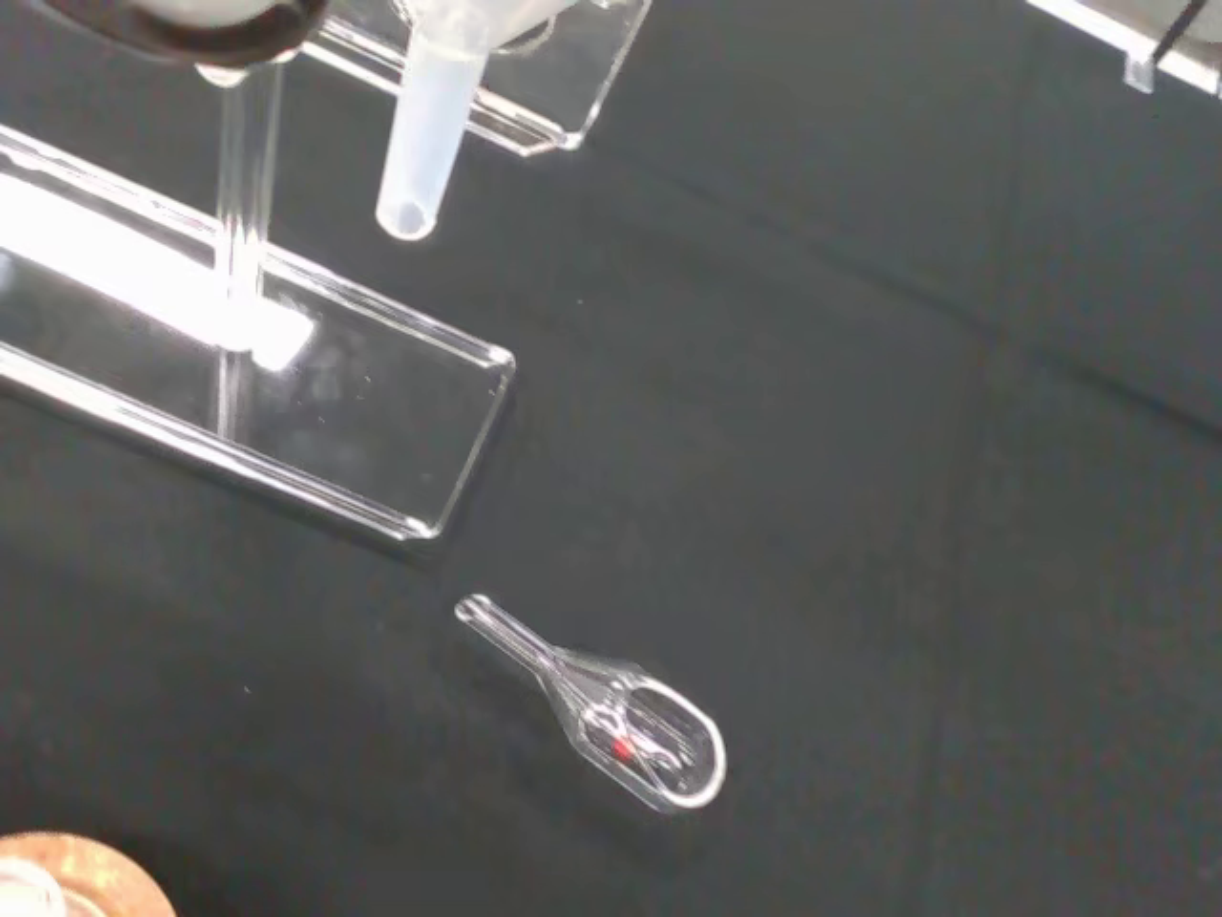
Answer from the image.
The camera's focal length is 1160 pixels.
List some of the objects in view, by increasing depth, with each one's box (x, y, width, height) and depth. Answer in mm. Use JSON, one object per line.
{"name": "clear rectangular tray", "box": [304, 0, 347, 157], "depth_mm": 297}
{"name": "round wooden object", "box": [0, 833, 176, 84], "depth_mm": 313}
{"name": "clear glass tube", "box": [214, 63, 70, 376], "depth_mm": 354}
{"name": "clear glass scoop", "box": [456, 596, 270, 218], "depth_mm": 407}
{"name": "clear glass tube", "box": [456, 596, 103, 80], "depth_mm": 414}
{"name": "clear rectangular tray", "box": [0, 126, 516, 415], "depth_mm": 452}

